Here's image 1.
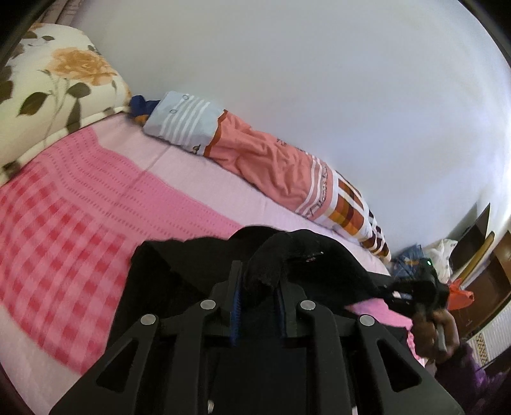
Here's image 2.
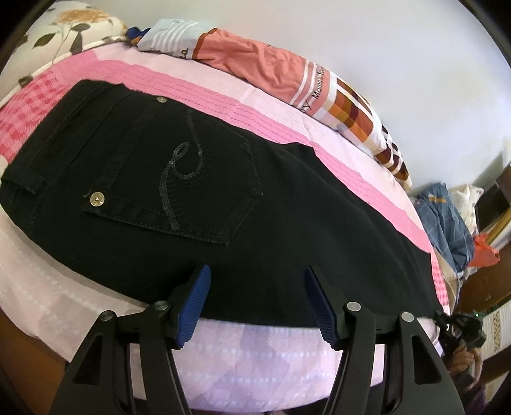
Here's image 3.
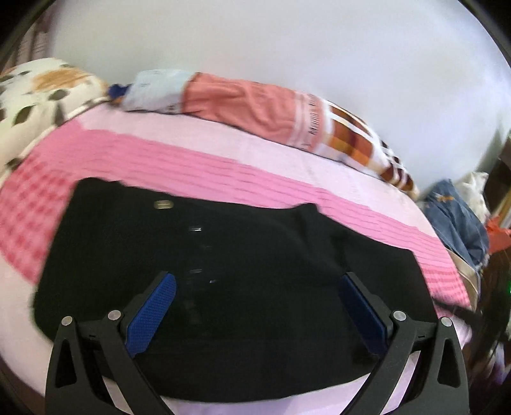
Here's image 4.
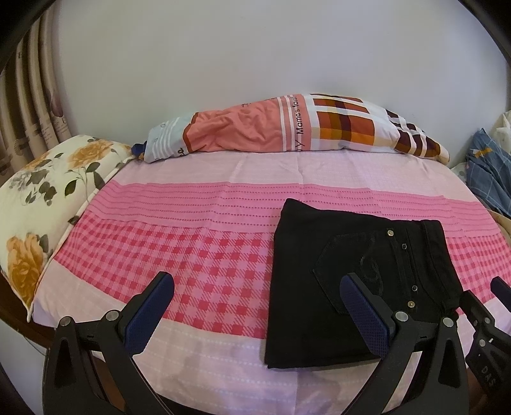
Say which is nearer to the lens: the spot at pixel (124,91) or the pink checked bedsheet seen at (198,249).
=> The pink checked bedsheet seen at (198,249).
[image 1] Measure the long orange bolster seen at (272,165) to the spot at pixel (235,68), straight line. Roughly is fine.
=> 0.30 m.
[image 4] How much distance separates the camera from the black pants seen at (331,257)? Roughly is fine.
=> 0.24 m.
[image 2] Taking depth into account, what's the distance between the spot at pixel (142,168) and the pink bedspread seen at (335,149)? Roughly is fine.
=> 0.41 m.
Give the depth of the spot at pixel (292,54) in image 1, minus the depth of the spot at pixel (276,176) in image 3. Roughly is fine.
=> 0.05 m.
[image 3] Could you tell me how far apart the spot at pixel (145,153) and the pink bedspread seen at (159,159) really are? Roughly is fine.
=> 0.03 m.
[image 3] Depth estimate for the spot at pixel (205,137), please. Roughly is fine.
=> 0.36 m.
